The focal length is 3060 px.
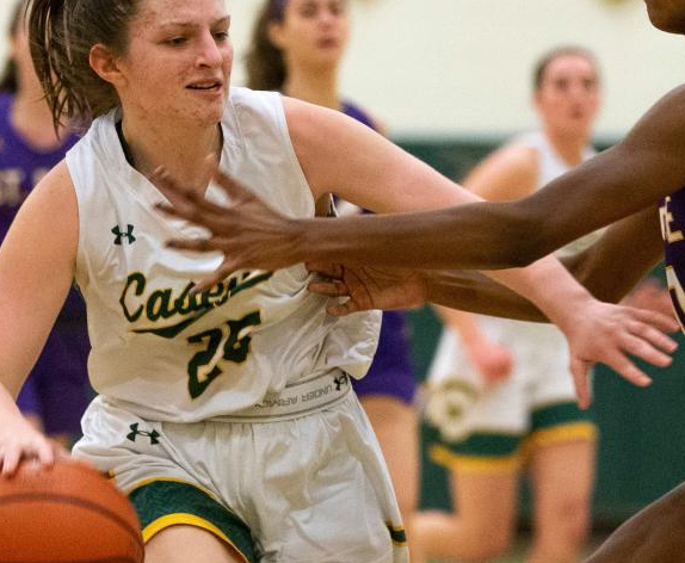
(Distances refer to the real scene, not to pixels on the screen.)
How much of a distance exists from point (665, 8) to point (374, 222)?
2.36 ft

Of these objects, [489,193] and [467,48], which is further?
[467,48]

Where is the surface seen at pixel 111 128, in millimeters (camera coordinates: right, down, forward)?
(-404, -268, 5364)

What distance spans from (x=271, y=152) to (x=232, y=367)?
382 millimetres

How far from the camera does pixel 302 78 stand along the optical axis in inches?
348

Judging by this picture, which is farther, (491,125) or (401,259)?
(491,125)

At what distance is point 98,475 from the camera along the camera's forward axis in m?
4.83

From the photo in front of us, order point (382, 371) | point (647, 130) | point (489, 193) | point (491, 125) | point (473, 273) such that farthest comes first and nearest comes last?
1. point (491, 125)
2. point (489, 193)
3. point (382, 371)
4. point (473, 273)
5. point (647, 130)

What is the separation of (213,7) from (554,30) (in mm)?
14079

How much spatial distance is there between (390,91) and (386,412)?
10739mm

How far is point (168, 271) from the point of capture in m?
5.16

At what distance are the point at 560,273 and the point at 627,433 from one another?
1215cm

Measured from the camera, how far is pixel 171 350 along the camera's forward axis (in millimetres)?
5294

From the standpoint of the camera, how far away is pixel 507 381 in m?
10.1

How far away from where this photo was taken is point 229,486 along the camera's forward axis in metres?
5.29

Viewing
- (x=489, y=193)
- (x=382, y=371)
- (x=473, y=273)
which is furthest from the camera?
(x=489, y=193)

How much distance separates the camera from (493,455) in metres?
10.0

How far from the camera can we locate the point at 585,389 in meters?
5.45

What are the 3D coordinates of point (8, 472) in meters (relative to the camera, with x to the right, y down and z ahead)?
(-0.51, 0.29, 4.65)

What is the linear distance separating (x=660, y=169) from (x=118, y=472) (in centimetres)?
117

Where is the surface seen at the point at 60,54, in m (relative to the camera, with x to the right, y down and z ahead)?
(-0.52, -0.42, 5.63)

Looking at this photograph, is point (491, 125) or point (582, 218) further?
point (491, 125)

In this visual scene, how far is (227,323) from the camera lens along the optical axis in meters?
5.27
